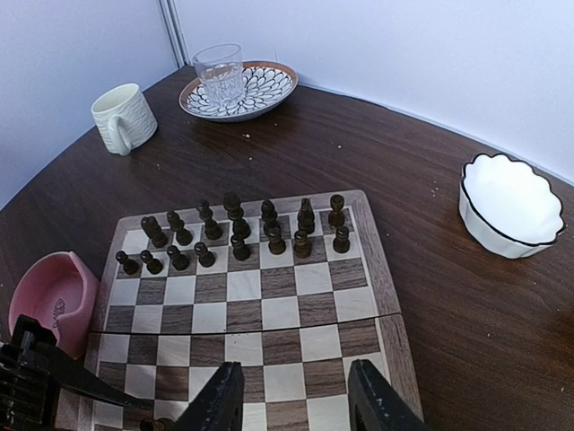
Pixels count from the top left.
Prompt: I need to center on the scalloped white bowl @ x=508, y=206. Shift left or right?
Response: Right, judging by the image.

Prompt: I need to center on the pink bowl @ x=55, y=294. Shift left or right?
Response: Left, judging by the image.

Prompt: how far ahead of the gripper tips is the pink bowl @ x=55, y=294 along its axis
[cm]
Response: About 15.4 centimetres, forward only.

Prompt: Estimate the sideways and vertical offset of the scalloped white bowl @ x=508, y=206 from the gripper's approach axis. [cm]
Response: The gripper should go 26.7 centimetres to the right and 3.0 centimetres down.

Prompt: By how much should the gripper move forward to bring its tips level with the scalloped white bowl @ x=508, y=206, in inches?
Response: Something like 8.9 inches.

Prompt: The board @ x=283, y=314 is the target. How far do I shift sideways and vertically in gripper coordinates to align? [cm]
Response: The alignment correction needed for the board @ x=283, y=314 in the gripper's frame is 0.8 centimetres to the left and 8.6 centimetres down.

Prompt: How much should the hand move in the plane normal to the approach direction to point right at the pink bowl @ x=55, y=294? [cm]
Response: The alignment correction needed for the pink bowl @ x=55, y=294 in the gripper's own frame is 28.5 centimetres to the left and 11.3 centimetres down.

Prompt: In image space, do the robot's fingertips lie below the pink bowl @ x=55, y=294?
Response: Yes.

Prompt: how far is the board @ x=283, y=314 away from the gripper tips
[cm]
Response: 15.2 centimetres, roughly.

